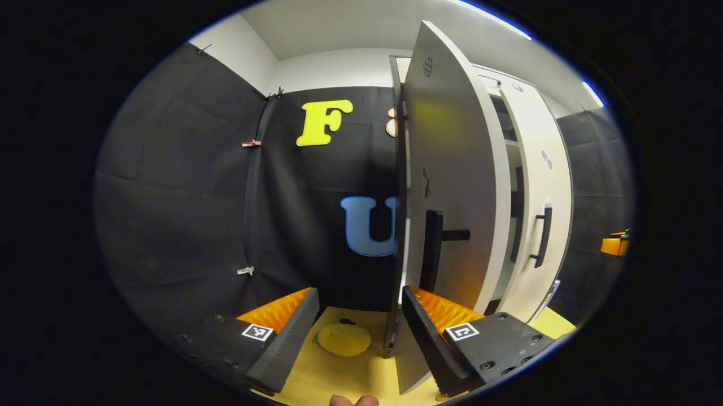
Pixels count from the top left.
Give me the range from the camera to the point at x=307, y=99. Measure in inches.
=> 35.1
Give me the range from the camera to the point at x=278, y=276. Measure in inches.
=> 33.3
Give me the range from the camera to the point at x=299, y=164. Measure in inches.
=> 34.5
Give me the range from the camera to the point at x=360, y=197. Measure in inches.
=> 34.4
Give me the range from the camera to the point at x=284, y=140. Measure in inches.
=> 34.2
Give me the range from the camera to the point at x=380, y=148. Measure in inches.
=> 34.1
Say how far the point at x=278, y=276 is from the point at x=299, y=164. Measure in inches.
=> 27.2
How far off is the point at x=380, y=148 from the point at x=307, y=99 in inches?
=> 23.4
